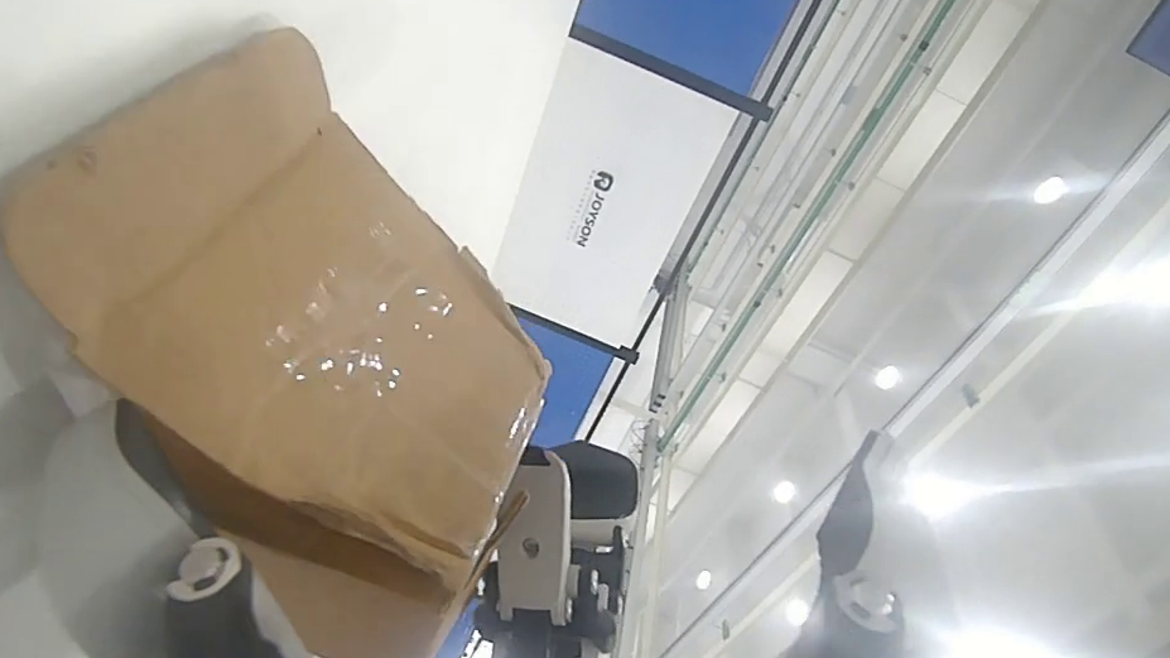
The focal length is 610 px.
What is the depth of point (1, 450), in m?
0.095
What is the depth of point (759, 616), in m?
6.031
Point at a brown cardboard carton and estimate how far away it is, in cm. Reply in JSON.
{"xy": [230, 262], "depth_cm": 10.9}
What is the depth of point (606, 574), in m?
0.263
